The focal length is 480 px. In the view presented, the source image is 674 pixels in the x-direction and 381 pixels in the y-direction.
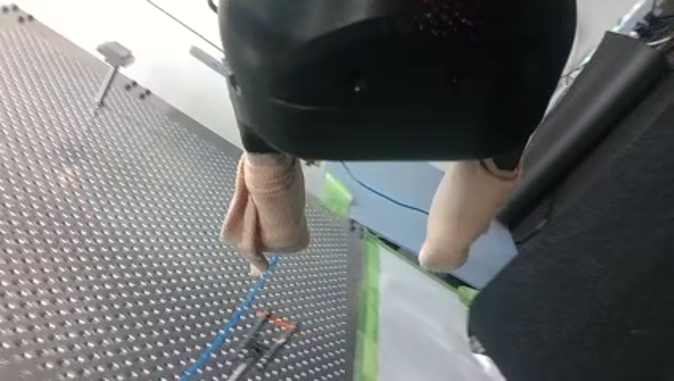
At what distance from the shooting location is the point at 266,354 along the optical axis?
45.1 cm

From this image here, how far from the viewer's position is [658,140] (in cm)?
88.0

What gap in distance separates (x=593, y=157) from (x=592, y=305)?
59.0cm

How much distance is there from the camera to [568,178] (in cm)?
140.9

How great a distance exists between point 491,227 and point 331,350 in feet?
2.954

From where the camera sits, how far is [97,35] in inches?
49.67

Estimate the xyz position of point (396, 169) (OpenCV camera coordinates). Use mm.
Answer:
(157, -106, 1399)

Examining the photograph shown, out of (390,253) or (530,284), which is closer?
(530,284)

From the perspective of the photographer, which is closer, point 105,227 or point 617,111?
point 105,227

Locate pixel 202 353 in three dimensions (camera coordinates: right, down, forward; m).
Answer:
(-0.162, 0.171, 0.561)

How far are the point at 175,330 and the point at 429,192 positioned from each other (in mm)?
969

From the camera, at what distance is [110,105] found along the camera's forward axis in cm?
84.6

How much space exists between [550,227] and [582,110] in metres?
0.540

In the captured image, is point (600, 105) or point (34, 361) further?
point (600, 105)

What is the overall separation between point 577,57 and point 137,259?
154.8cm

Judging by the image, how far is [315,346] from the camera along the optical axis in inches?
27.03

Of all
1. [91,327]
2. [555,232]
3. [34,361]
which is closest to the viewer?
[34,361]

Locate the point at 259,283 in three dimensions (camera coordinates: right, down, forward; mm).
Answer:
(-123, 116, 720)

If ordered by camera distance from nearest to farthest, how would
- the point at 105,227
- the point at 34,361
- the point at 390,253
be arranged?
the point at 34,361, the point at 105,227, the point at 390,253

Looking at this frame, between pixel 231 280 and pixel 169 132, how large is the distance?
360mm

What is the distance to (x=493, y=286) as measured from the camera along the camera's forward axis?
1.068 m

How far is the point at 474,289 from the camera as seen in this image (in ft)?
3.821

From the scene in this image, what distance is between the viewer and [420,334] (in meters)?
0.895
